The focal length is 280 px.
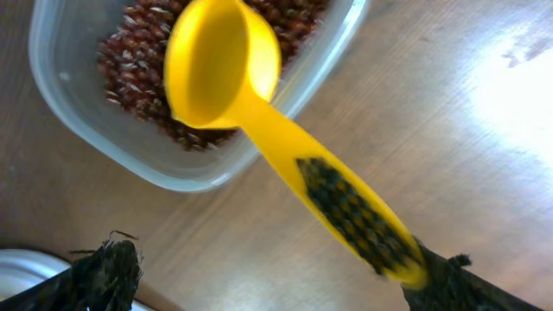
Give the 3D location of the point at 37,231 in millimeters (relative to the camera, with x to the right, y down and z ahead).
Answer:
(-235, 76, 276)

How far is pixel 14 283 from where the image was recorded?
0.839 ft

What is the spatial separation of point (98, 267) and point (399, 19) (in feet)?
0.65

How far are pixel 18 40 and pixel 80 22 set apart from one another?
116 mm

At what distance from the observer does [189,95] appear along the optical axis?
0.473 ft

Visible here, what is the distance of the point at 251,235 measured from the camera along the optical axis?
0.25m

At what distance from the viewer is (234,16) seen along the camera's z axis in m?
0.13

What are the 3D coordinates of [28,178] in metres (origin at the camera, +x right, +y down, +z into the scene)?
(-0.222, 0.021, 0.252)

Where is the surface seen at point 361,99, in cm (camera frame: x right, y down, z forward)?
(6.1, -3.9, 19.5)

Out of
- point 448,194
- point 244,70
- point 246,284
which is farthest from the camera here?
point 246,284

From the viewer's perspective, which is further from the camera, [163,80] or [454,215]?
[454,215]

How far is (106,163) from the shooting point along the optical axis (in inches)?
9.33

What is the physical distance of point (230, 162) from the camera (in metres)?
0.15

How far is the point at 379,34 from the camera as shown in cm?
17.8

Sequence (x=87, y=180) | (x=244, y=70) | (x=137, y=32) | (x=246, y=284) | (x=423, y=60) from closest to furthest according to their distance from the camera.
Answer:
(x=244, y=70) < (x=137, y=32) < (x=423, y=60) < (x=87, y=180) < (x=246, y=284)

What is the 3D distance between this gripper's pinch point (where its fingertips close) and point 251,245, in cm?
16.8

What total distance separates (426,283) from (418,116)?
0.14 meters

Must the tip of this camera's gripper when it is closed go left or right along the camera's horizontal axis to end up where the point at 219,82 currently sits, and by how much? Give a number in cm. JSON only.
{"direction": "left", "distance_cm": 2.6}

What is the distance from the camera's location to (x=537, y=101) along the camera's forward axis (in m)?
0.18

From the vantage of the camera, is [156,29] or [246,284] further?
[246,284]

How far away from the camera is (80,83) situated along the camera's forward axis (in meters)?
0.15

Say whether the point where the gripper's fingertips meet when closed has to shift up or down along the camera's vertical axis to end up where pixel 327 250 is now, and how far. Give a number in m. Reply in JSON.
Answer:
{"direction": "down", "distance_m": 0.050}

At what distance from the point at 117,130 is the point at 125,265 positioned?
91 mm

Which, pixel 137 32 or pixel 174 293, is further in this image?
pixel 174 293

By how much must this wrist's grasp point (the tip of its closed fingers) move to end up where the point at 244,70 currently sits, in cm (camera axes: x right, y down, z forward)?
(-1.3, -7.2, 2.9)

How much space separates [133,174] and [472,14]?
271mm

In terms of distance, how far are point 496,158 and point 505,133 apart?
0.063 ft
